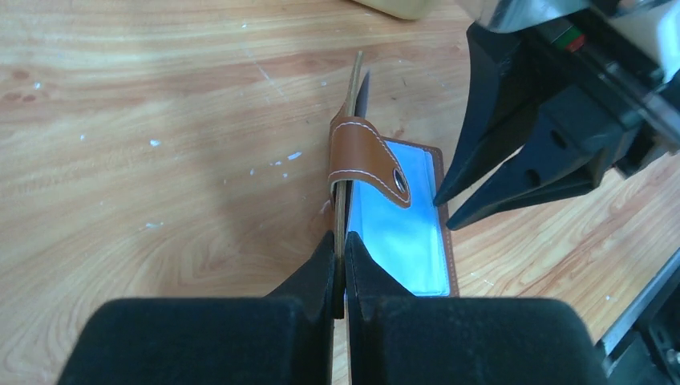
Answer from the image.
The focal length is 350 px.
Ranking pixel (159, 99) and pixel (86, 290) by depth, the farther comes out as pixel (159, 99).
From the viewpoint of this photo, pixel (428, 183) is 22.9 centimeters away.
distance from pixel (428, 183) to pixel (231, 259) is roughly 13.2 centimeters
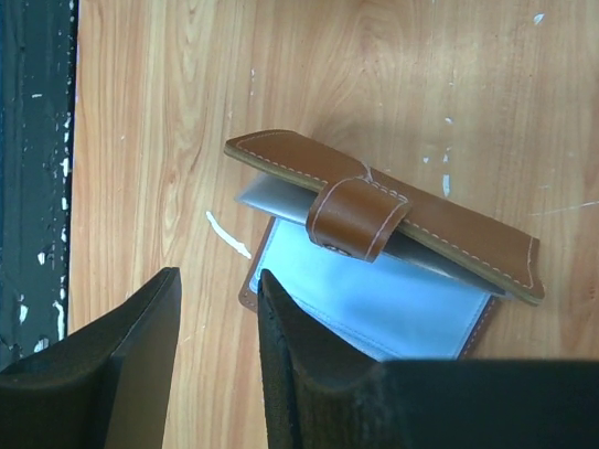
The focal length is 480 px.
Ranking pixel (327, 268) and pixel (45, 285) by depth, the farther comes out as pixel (45, 285).
From the viewpoint of this photo, pixel (41, 76) is 27.7 centimeters away.
distance from pixel (327, 268) to pixel (298, 22) is roughly 11.6 centimeters
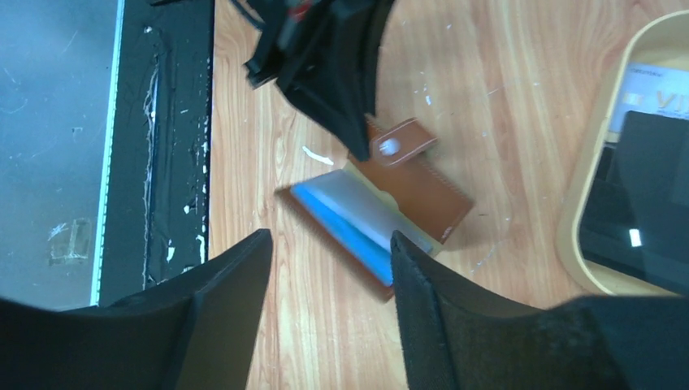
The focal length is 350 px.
Ranking pixel (300, 318) and pixel (166, 85) by depth, the farther comes out as pixel (166, 85).
From the viewpoint of this photo, pixel (116, 140) is 37.5 centimeters away.
distance from pixel (300, 318) to pixel (31, 29) is roughly 51.6 centimeters
